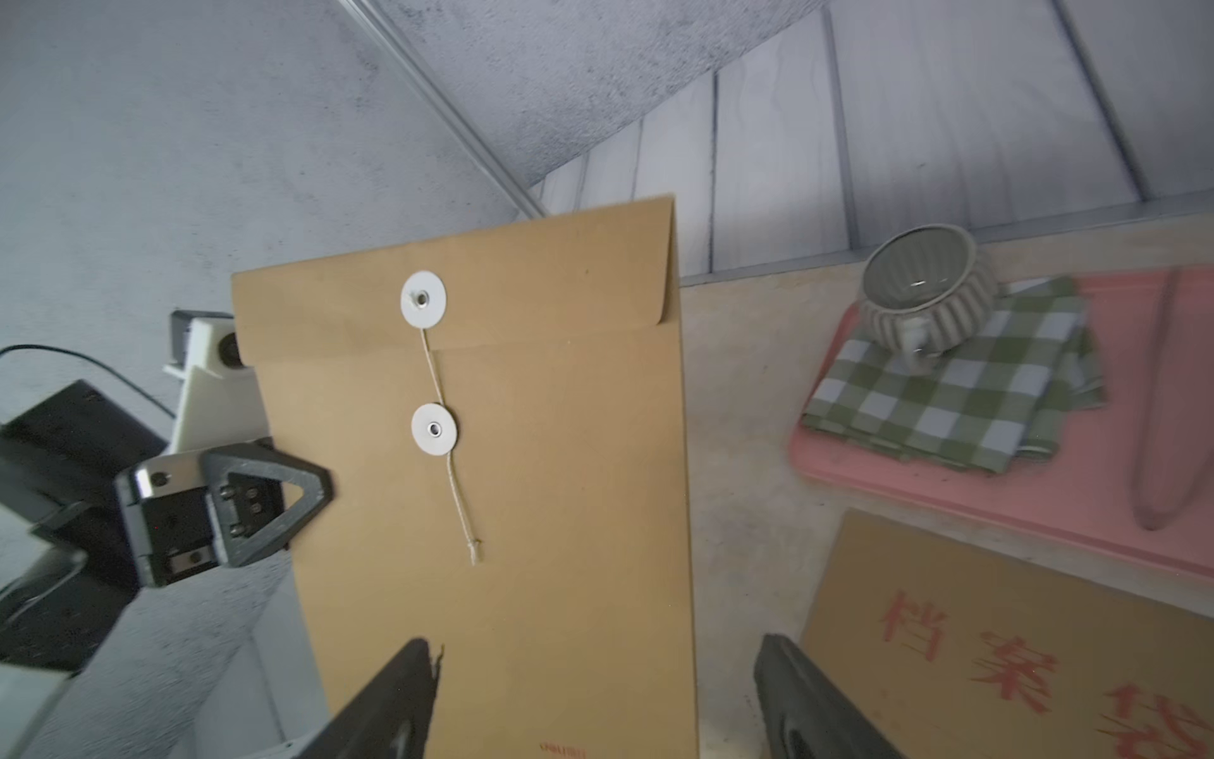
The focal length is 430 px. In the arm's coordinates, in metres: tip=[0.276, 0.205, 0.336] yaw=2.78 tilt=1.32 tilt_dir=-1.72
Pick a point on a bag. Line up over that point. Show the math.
Bag: pixel (525, 591)
Where the gripper would land: below the image
Offset right in the image ≈ -0.099 m
Offset up in the image ≈ 0.056 m
Image right, in the arm's axes = (cos(yaw), sin(yaw)) = (cos(2.78), sin(2.78)) = (-0.935, 0.354)
Image up, in the arm's axes = (-sin(yaw), cos(yaw)) = (-0.354, -0.935)
Move = offset right × image right + offset up × image up = -0.099 × (-0.935, 0.354) + 0.056 × (-0.354, -0.935) = (0.073, -0.087) m
Goal = tip + move = (0.276, 0.205) + (0.073, -0.087) = (0.349, 0.118) m
Length of the move = √(0.073² + (-0.087)²) = 0.114 m
Lined up already (within 0.02 m)? 0.114 ≥ 0.02, so no
